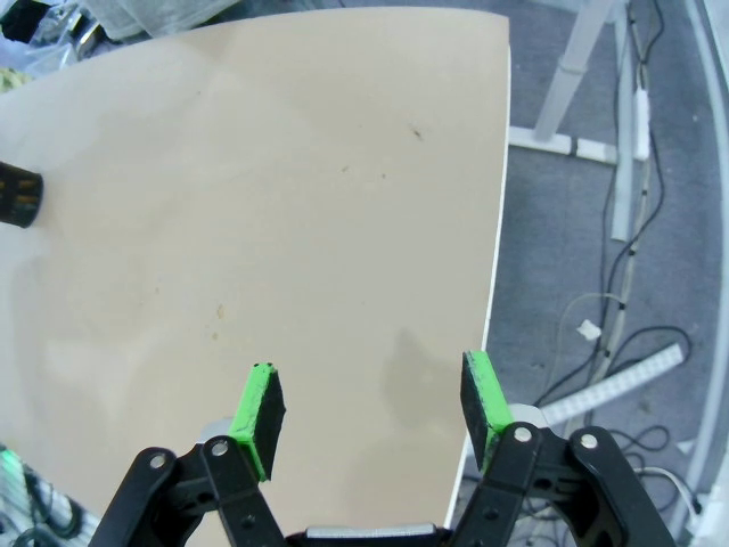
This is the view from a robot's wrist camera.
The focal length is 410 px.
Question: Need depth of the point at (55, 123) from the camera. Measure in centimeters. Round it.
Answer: approx. 44 centimeters

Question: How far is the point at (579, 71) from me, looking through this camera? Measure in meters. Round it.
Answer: approx. 0.77 meters

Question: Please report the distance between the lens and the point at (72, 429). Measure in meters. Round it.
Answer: approx. 0.39 meters

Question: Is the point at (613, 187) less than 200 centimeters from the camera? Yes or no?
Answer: yes

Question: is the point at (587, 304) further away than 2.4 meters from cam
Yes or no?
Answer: no

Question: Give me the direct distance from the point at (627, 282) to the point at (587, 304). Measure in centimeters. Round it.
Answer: approx. 15 centimeters

